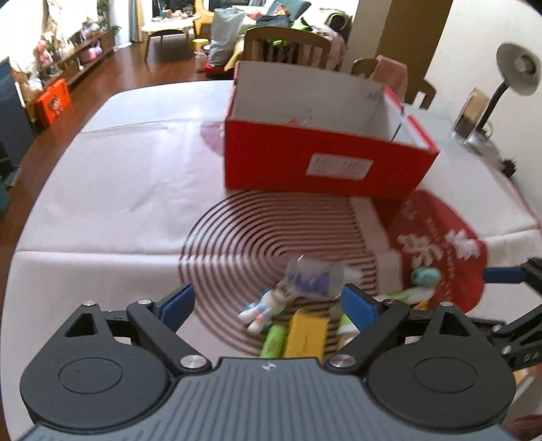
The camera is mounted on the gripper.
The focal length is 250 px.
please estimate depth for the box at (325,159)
288 mm or so.
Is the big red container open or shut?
It is open at the top.
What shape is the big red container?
Rectangular, like a box.
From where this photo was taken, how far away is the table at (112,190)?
308 mm from the camera.
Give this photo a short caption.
A gripper reaches over small items on a table in a furnished room.
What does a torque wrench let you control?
How tightly a fastener is turned
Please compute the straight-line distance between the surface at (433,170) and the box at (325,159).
My estimate is 309 mm.
